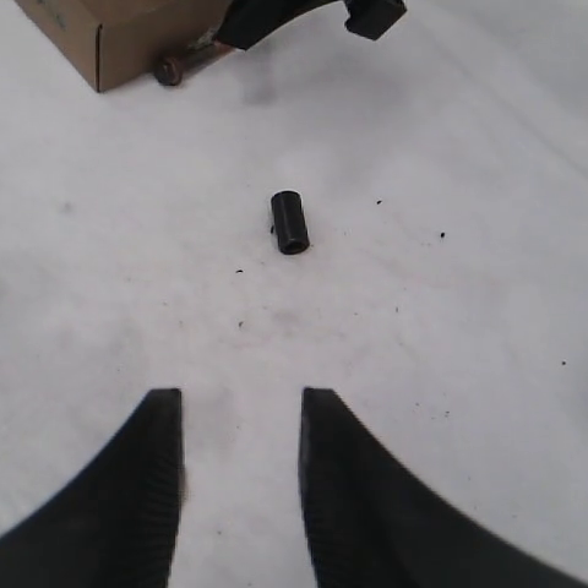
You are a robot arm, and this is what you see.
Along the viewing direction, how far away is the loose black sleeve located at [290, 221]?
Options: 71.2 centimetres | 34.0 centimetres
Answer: 34.0 centimetres
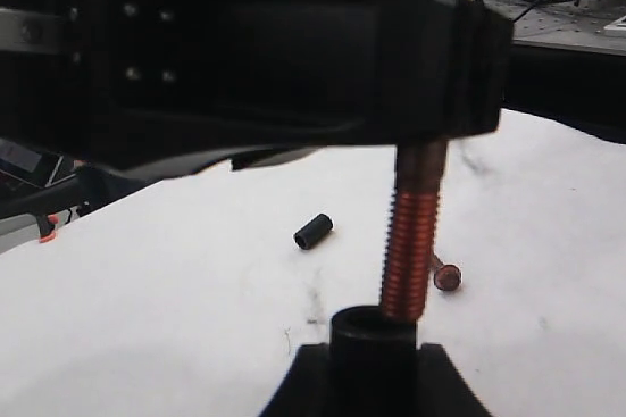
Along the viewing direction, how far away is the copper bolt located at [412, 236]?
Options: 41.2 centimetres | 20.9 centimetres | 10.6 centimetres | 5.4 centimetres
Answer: 10.6 centimetres
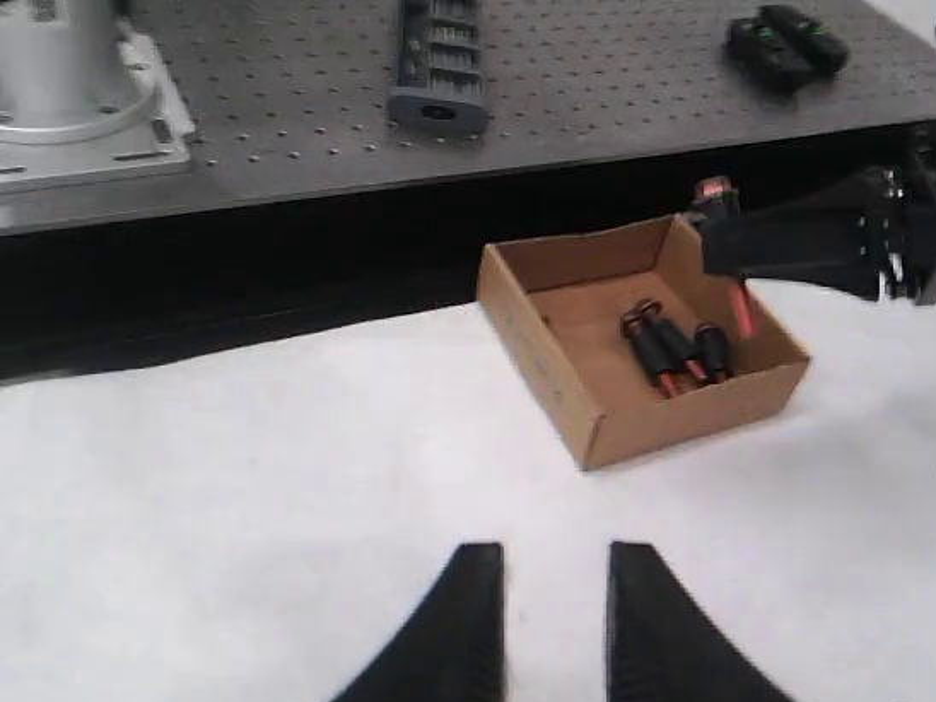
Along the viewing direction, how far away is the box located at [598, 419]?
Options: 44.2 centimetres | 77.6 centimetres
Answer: 44.2 centimetres
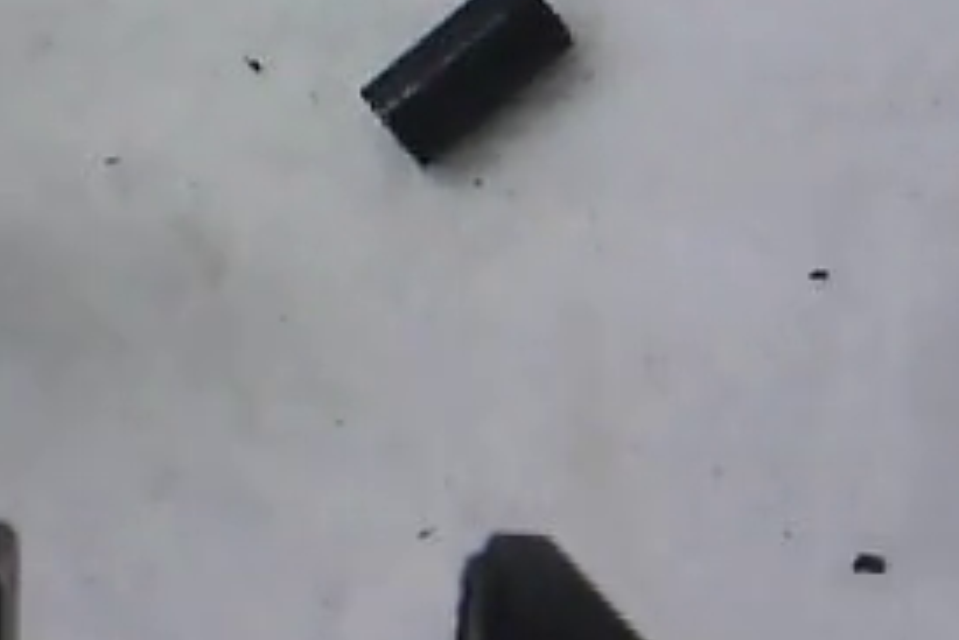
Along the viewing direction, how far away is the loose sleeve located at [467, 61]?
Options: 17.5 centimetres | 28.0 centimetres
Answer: 28.0 centimetres
